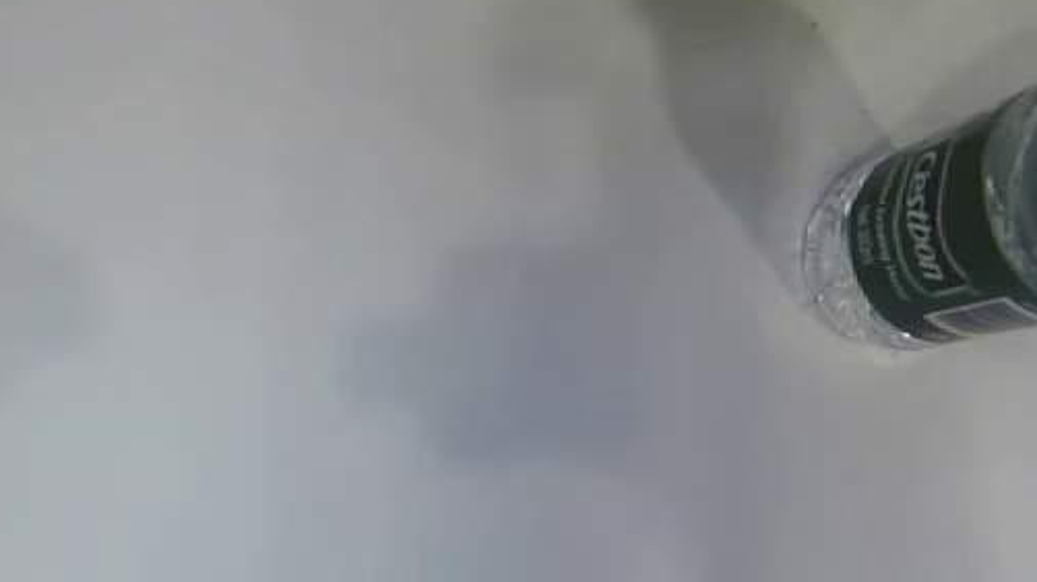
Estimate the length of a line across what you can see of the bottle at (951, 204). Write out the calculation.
True size: about 5.2 cm
Edge pixels: (939, 135), (975, 334)
Apparent size = sqrt((975 - 939)^2 + (334 - 135)^2) = 202 px
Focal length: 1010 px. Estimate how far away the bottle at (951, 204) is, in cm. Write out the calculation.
Distance = focal length * true size / apparent size = 1010 * 5.2 / 202 = 26.0 cm
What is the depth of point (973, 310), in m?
0.261
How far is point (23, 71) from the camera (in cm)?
26.6
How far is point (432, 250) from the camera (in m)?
0.287
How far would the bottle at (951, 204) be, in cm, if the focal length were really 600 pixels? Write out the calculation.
Distance = focal length * true size / apparent size = 600 * 5.2 / 202 = 15.4 cm
